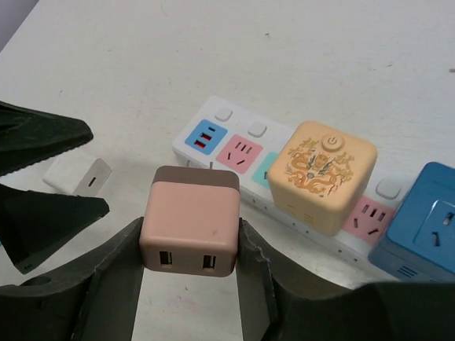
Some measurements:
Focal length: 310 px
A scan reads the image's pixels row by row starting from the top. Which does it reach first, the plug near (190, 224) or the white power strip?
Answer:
the white power strip
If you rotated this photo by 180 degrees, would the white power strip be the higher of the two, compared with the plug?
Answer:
no
